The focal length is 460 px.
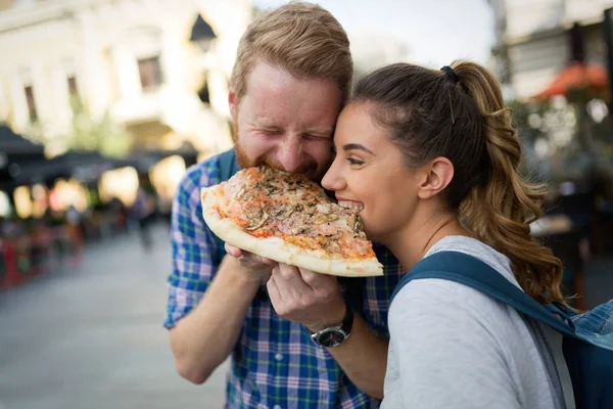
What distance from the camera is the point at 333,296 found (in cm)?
146

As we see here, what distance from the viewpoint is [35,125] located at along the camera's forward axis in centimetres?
2889

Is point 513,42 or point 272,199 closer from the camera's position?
point 272,199

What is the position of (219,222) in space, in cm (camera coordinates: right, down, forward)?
(-30, 6, 157)

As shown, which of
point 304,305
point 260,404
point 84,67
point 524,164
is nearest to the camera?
point 304,305

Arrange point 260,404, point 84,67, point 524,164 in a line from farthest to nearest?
point 84,67 > point 524,164 > point 260,404

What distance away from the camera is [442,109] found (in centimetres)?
152

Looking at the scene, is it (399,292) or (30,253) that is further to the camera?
(30,253)

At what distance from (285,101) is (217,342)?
883mm

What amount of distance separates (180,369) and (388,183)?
1074mm

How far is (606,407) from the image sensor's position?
3.85ft

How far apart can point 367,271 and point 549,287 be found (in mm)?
737

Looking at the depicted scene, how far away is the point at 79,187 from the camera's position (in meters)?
24.4

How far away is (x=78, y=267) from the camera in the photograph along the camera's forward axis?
1324 centimetres

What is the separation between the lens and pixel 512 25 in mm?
13805

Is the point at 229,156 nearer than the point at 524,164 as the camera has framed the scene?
Yes

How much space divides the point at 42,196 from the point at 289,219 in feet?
85.3

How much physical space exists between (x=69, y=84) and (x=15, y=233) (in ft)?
65.7

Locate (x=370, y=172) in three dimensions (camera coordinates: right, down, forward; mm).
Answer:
(205, -103, 1479)

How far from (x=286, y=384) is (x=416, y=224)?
75 cm

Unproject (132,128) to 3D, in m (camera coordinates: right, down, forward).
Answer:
(-10.85, -4.74, 28.70)

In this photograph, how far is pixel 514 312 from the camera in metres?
1.15

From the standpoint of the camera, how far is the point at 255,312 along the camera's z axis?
1.80 metres
